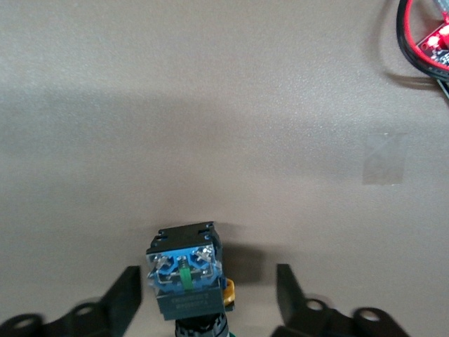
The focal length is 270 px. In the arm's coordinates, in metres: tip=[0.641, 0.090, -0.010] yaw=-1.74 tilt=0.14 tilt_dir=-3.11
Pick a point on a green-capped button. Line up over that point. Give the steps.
Green-capped button: at (183, 269)
Spot straight below the gripper: (209, 274)
Error right in the picture ≈ -0.011 m
Error up in the picture ≈ 0.019 m
Picture right, in the arm's axes = (cos(yaw), sin(yaw)) = (cos(-1.74), sin(-1.74)) = (-0.168, -0.986)
Picture up, in the arm's axes = (-sin(yaw), cos(yaw)) = (0.986, -0.168)
Move = error right × picture right + error up × picture up = -0.011 × (-0.168, -0.986) + 0.019 × (0.986, -0.168) = (0.021, 0.008) m
New position = tip + move = (0.641, 0.090) + (0.021, 0.008) = (0.662, 0.098) m
Length of the move = √(0.021² + 0.008²) = 0.022 m
Already lined up (within 0.02 m)? 0.022 ≥ 0.02, so no
